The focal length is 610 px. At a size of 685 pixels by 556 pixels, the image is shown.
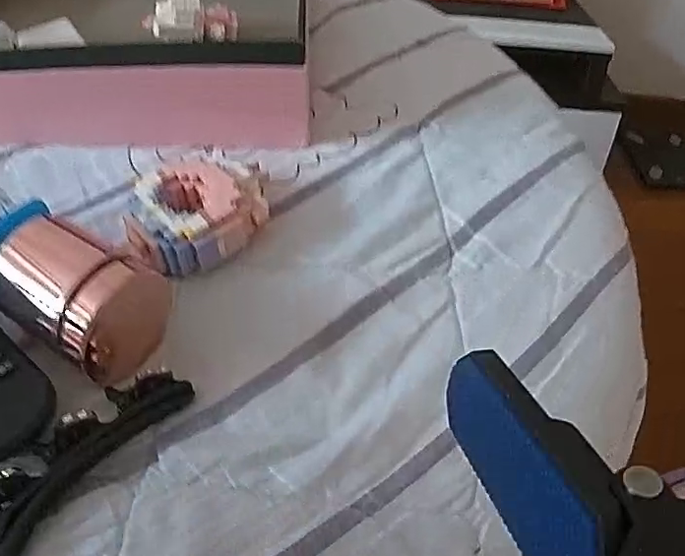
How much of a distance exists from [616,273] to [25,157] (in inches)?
11.70

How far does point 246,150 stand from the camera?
29.5 centimetres

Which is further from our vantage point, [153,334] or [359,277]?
[359,277]

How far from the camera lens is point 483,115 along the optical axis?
325 millimetres

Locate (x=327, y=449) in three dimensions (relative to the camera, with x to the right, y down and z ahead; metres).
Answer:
(-0.003, 0.055, 0.192)

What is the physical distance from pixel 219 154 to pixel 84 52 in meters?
0.085

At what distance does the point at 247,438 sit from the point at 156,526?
0.135ft

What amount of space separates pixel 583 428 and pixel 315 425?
9.6 cm

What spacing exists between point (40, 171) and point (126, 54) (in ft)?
0.250

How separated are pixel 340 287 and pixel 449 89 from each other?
0.544 ft

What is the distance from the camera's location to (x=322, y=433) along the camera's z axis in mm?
196

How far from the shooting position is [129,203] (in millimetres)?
265

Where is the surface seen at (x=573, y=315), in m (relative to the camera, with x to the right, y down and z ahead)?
(0.094, 0.017, 0.235)

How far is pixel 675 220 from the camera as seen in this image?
136.6 cm

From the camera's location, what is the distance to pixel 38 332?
189mm

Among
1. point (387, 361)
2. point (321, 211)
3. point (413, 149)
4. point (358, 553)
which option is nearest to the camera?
point (358, 553)

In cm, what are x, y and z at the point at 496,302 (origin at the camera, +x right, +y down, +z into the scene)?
(6.2, 1.1, 23.8)

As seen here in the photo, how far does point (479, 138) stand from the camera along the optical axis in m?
0.309

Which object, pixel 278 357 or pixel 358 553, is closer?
pixel 358 553

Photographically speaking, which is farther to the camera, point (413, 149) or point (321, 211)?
point (413, 149)

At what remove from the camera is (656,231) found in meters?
1.336

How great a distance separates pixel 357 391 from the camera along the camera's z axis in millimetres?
207

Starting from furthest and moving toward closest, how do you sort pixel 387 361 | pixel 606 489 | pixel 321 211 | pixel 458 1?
pixel 458 1 → pixel 321 211 → pixel 387 361 → pixel 606 489
